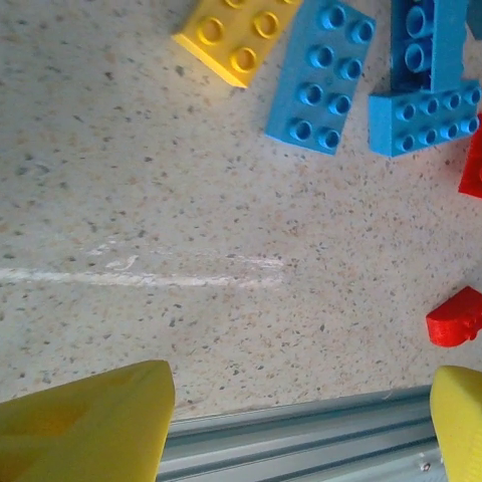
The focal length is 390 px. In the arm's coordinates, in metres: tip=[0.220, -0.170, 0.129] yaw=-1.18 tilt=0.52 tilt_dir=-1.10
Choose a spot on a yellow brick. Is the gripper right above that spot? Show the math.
Yellow brick: pixel (231, 35)
Going straight down, the gripper lands at: (180, 221)
Offset right in the image ≈ 0.025 m
Offset up in the image ≈ 0.079 m
Image right, in the arm's axes = (cos(yaw), sin(yaw)) = (cos(-1.18), sin(-1.18)) = (0.381, -0.925)
Image up, in the arm's axes = (-sin(yaw), cos(yaw)) = (0.925, 0.381)
Move = offset right × image right + offset up × image up = 0.025 × (0.381, -0.925) + 0.079 × (0.925, 0.381) = (0.083, 0.007) m
Target = tip + move = (0.220, -0.170) + (0.083, 0.007) = (0.303, -0.163) m
Length of the move = √(0.083² + 0.007²) = 0.083 m
Lined up (within 0.02 m)? 0.083 ≥ 0.02, so no
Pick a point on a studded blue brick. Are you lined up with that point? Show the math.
Studded blue brick: pixel (321, 74)
Going straight down, the gripper lands at: (180, 221)
Offset right in the image ≈ 0.065 m
Offset up in the image ≈ 0.064 m
Image right, in the arm's axes = (cos(yaw), sin(yaw)) = (cos(-1.18), sin(-1.18)) = (0.381, -0.925)
Image up, in the arm's axes = (-sin(yaw), cos(yaw)) = (0.925, 0.381)
Move = offset right × image right + offset up × image up = 0.065 × (0.381, -0.925) + 0.064 × (0.925, 0.381) = (0.084, -0.036) m
Target = tip + move = (0.220, -0.170) + (0.084, -0.036) = (0.304, -0.206) m
Length of the move = √(0.084² + (-0.036)²) = 0.091 m
Lined up (within 0.02 m)? 0.091 ≥ 0.02, so no
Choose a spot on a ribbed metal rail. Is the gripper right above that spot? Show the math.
Ribbed metal rail: pixel (306, 432)
Going straight down, the gripper lands at: (180, 221)
Offset right in the image ≈ 0.071 m
Offset up in the image ≈ -0.189 m
Image right, in the arm's axes = (cos(yaw), sin(yaw)) = (cos(-1.18), sin(-1.18)) = (0.381, -0.925)
Image up, in the arm's axes = (-sin(yaw), cos(yaw)) = (0.925, 0.381)
Move = offset right × image right + offset up × image up = 0.071 × (0.381, -0.925) + (-0.189) × (0.925, 0.381) = (-0.148, -0.138) m
Target = tip + move = (0.220, -0.170) + (-0.148, -0.138) = (0.072, -0.308) m
Length of the move = √((-0.148)² + (-0.138)²) = 0.202 m
Lined up (within 0.02 m)? 0.202 ≥ 0.02, so no
